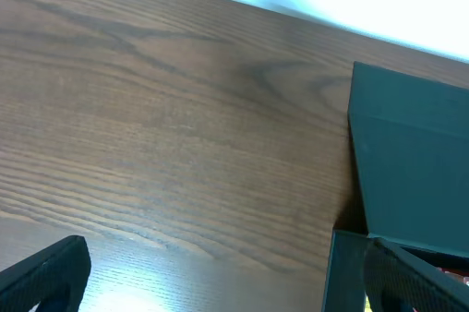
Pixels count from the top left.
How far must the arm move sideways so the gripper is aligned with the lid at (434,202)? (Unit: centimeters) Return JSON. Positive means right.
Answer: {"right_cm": 25.2}
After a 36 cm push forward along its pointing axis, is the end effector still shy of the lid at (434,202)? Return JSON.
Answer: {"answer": false}
